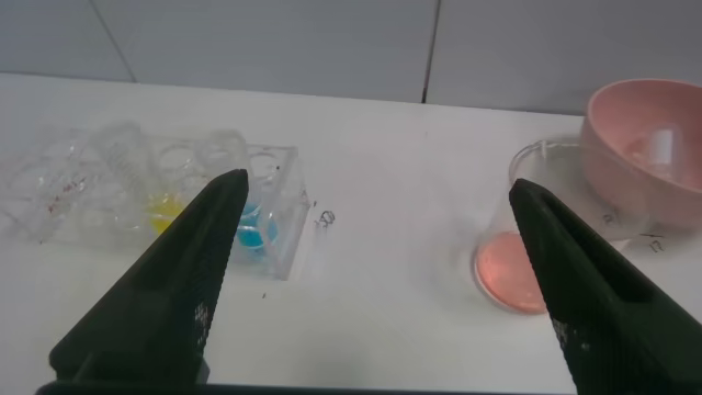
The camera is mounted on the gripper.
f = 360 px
What distance separates the spot at (343, 377) from the camera in centimeters?
Maybe 25.1 centimetres.
Could you estimate how far the spot at (512, 17) is from the camera in centimeters?
The depth is 34.7 centimetres.
Compute the depth of the spot at (568, 339) in camera coordinates. Measure in centimeters.
Roughly 8.7 centimetres from the viewpoint.
For this photo, is the spot at (340, 360) or the spot at (31, 263) closer to the camera?
The spot at (340, 360) is the nearer one.
